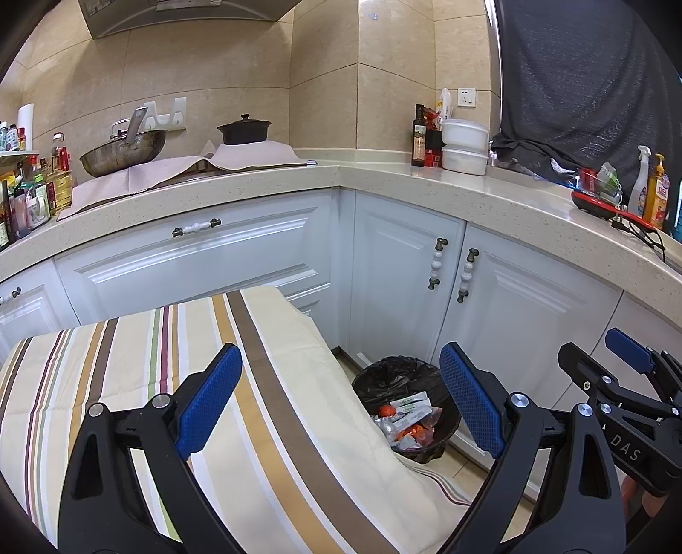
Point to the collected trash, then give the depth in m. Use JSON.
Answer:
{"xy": [405, 420], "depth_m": 0.534}

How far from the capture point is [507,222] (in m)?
0.377

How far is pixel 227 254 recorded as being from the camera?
2.035ft

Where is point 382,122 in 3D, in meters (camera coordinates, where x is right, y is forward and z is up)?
(0.146, 0.824, 0.547)

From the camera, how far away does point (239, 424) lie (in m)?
0.253

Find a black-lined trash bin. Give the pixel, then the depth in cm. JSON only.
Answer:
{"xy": [386, 375], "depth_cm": 65.8}

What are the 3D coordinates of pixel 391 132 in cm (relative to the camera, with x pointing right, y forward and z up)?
(18.3, 86.3, 52.9)

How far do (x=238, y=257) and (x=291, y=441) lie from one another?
0.506 metres

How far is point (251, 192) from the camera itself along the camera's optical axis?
577 mm

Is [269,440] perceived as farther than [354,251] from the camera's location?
No

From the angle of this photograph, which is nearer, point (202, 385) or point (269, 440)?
point (202, 385)

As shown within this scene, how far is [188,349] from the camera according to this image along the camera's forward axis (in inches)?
13.98

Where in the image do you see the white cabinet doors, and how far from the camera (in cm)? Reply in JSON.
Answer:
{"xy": [401, 273], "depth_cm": 66.0}

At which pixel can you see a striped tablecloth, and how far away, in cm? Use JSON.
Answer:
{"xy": [141, 384], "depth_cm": 27.6}

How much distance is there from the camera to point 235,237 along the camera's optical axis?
61.7 cm

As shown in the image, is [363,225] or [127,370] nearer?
[127,370]

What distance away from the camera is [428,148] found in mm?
859

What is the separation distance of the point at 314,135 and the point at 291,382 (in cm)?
96.3

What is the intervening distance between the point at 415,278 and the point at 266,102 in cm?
102.8

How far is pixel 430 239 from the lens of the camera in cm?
55.4

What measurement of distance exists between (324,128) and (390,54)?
1.319ft
